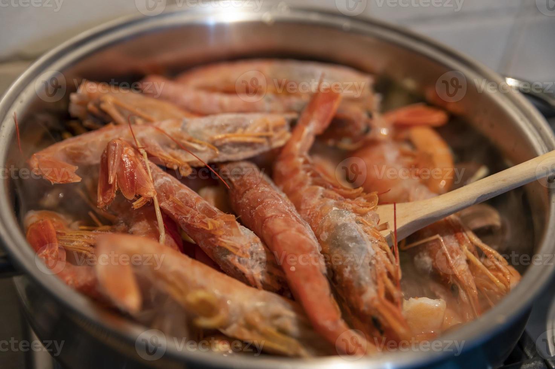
the shrimp near <168, 142> camera depth: 30.4 centimeters.
point <114, 163>/point <112, 256> farther from lens: Point <114, 163>.
camera range to point <247, 295>: 25.1 centimeters.
d(point <114, 163>, the shrimp near <168, 142>): 3.6 centimeters.
point <251, 208> depth estimate: 28.7 centimeters.
straight-line distance point <251, 208> to point <247, 295>: 4.9 centimeters.
